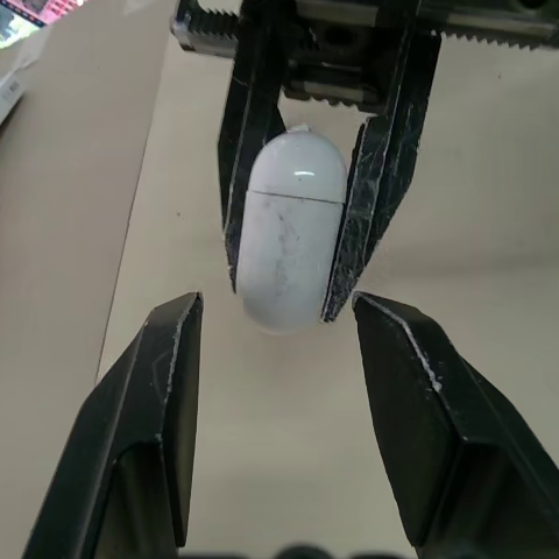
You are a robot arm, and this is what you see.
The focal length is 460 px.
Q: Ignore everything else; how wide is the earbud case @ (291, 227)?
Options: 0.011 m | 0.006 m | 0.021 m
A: 0.021 m
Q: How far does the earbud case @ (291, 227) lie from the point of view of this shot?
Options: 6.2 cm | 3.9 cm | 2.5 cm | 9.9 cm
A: 9.9 cm
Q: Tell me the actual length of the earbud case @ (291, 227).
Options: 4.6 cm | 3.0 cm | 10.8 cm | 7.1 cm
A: 4.6 cm
